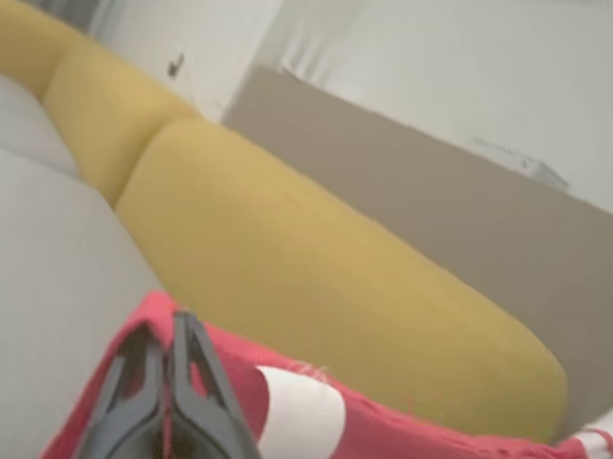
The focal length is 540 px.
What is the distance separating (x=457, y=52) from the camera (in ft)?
5.499

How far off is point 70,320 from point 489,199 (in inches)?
32.30

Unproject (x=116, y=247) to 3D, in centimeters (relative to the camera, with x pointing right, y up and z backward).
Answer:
(-41.2, -3.4, -113.1)

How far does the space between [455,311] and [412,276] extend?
9.1 cm

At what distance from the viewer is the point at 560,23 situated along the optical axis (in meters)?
1.492

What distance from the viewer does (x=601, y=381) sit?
3.023 ft

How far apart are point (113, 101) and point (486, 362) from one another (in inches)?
57.31

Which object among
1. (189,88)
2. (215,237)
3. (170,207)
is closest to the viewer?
(215,237)

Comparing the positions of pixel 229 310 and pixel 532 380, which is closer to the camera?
pixel 532 380

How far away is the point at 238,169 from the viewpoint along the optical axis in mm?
1233

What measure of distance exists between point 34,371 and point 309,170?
1.041m

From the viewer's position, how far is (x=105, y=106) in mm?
1779

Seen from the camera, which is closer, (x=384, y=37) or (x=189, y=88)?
(x=384, y=37)

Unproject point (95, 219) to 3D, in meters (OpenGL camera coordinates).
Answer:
(-0.490, 0.029, -1.206)

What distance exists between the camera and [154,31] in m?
2.530

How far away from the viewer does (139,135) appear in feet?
5.174

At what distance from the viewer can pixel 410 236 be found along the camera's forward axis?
1235 millimetres

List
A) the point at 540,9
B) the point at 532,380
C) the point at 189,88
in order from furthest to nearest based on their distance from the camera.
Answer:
the point at 189,88
the point at 540,9
the point at 532,380

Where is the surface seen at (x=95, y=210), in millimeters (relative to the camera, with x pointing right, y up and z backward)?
(-517, 53, -1273)

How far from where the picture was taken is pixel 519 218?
3.624ft

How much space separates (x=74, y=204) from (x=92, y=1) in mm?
2623

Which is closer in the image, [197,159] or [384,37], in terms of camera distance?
[197,159]

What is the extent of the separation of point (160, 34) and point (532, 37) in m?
1.579
